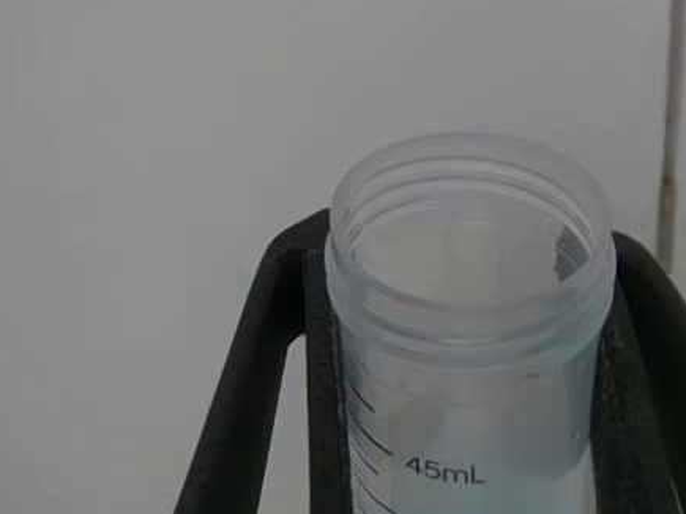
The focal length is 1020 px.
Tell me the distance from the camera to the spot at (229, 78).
25.1 centimeters.

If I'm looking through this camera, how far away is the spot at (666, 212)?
28.3 centimeters.

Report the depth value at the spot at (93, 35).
24.2 centimeters.

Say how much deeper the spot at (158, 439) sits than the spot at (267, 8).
7.1 centimeters.

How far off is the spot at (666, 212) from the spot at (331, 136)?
9.8 centimeters.

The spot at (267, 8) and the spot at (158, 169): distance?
5.1 centimeters.

